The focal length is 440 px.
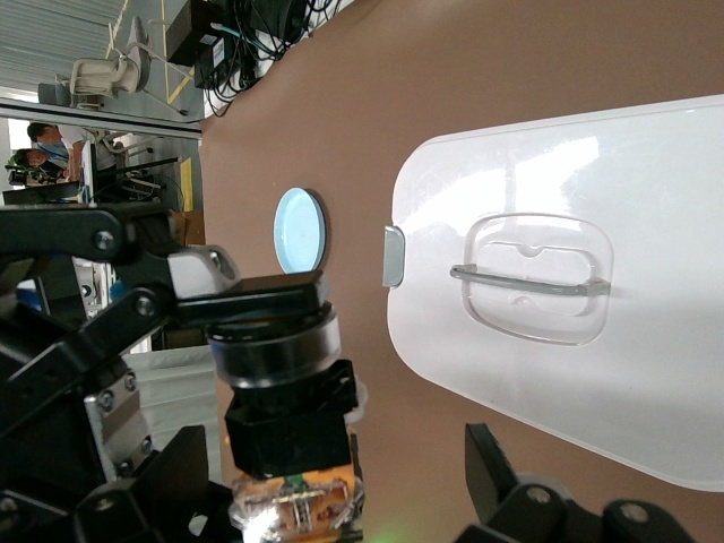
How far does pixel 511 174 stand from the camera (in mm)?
346

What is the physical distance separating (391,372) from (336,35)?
594mm

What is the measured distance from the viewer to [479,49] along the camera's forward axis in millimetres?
540

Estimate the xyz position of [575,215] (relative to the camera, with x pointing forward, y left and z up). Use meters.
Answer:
(0.309, -0.149, 0.041)

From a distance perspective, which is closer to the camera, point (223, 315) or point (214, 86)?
point (223, 315)

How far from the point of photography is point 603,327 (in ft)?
0.976

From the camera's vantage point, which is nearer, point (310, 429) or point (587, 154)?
point (310, 429)

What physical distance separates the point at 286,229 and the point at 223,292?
808 mm

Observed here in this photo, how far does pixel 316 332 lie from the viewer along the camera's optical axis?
116 millimetres

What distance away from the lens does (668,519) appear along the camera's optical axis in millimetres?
93

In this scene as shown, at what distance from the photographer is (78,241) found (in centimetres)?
10.9

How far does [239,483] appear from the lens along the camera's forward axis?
0.122m

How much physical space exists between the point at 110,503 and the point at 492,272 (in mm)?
316

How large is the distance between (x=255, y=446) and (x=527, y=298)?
0.898ft

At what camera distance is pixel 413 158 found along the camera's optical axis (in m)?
0.424

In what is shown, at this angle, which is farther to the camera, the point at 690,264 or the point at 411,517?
the point at 411,517

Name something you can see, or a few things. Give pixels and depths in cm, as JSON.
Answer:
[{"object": "switch", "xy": [292, 436], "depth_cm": 11.8}]

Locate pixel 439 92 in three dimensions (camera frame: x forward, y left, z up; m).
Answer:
(0.593, -0.101, 0.246)
